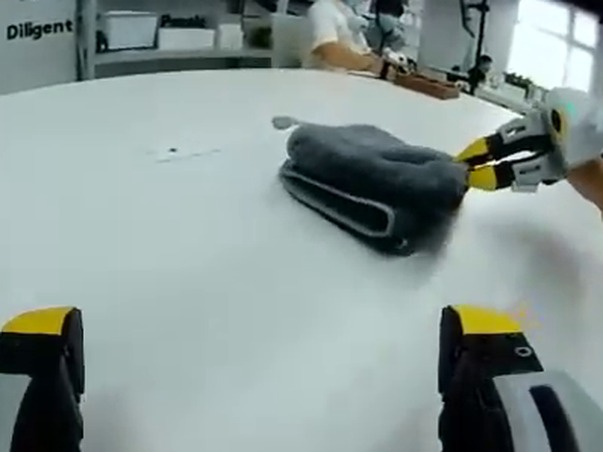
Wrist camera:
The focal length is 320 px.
Report the depth value at point (84, 254).
a: 106 mm
b: 205 mm
c: 55 mm
d: 397 mm
b
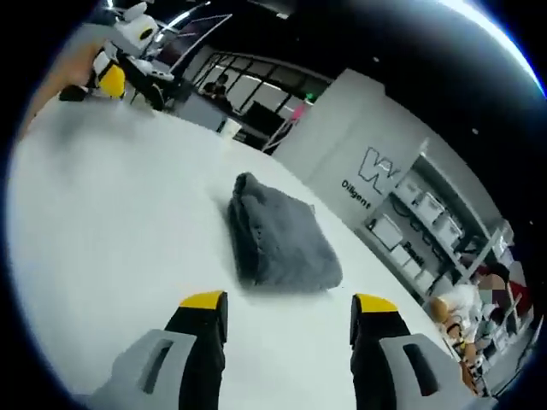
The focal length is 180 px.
Report the depth value at point (406, 302).
a: 379 mm
b: 248 mm
c: 162 mm
d: 580 mm
d
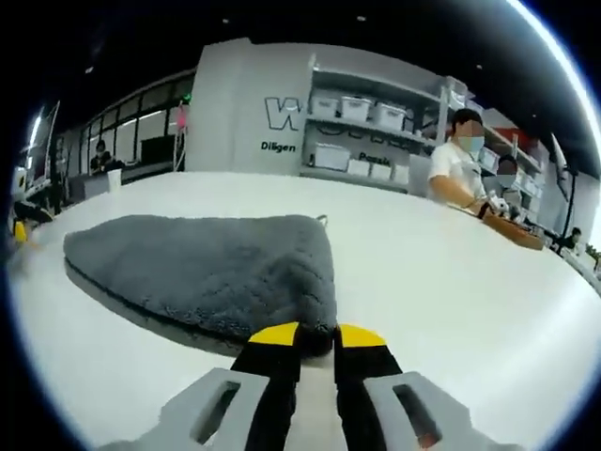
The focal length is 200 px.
Report the depth value at point (401, 361).
a: 269 mm
b: 117 mm
c: 178 mm
d: 408 mm
b
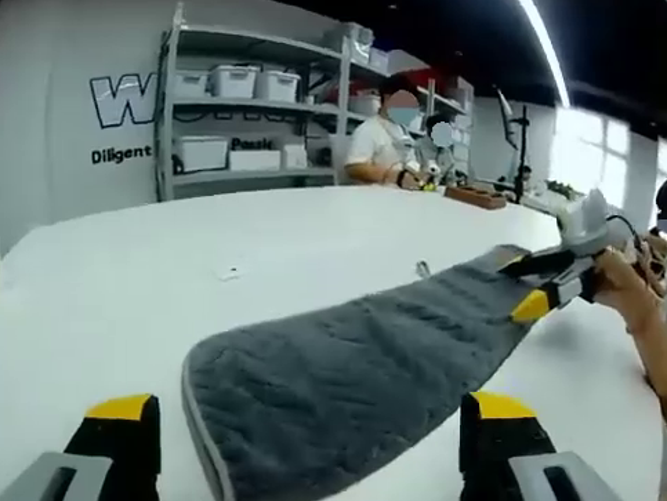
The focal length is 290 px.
Report the depth value at point (426, 322).
a: 605 mm
b: 298 mm
b
